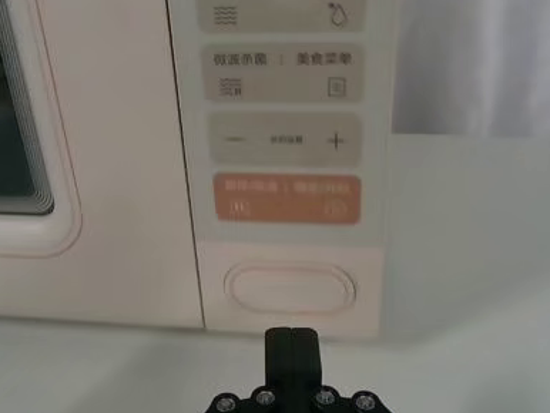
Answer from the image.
**Question:** What's the span of the button at pixel (291,288) along its longest direction? Use a full sentence.
**Answer:** The longest side of the button at pixel (291,288) is approximately 5.7 cm.

**Question:** Before I go further, how long is the orange key at pixel (288,200)? Use a full sentence.
**Answer:** The object referred to as the orange key at pixel (288,200) is roughly 5.8 cm long.

